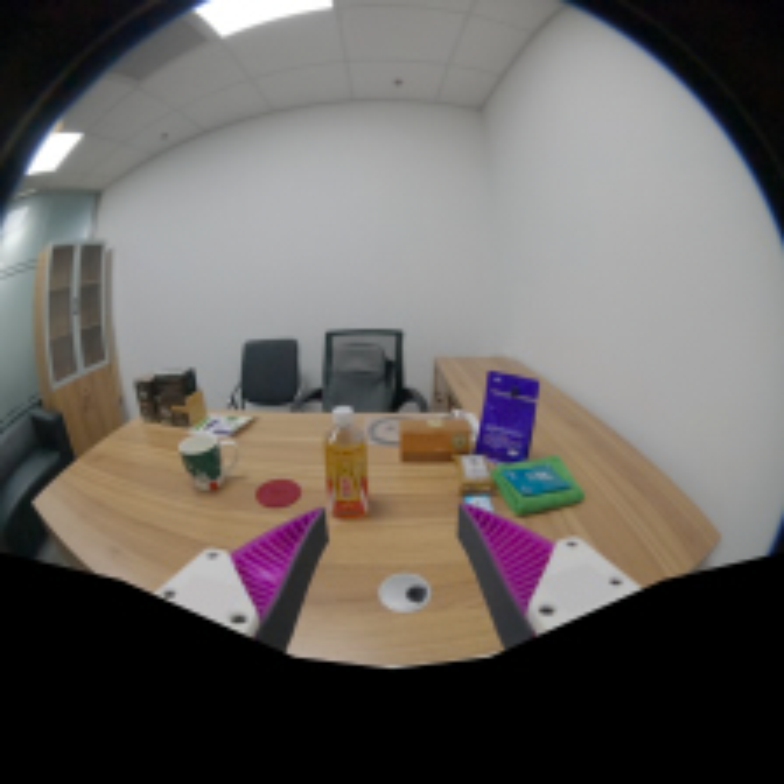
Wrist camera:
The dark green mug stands 96 millimeters high.
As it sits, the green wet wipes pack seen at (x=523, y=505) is 30 millimeters tall.
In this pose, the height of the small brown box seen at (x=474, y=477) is 37 millimeters.
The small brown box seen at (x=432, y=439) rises 79 millimeters from the tabletop.
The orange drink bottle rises 176 millimeters from the tabletop.
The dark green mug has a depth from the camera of 473 millimeters.
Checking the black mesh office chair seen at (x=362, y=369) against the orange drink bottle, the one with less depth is the orange drink bottle.
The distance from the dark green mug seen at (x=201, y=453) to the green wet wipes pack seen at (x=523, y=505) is 582 millimeters.
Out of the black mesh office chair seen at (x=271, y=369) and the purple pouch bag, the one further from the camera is the black mesh office chair.
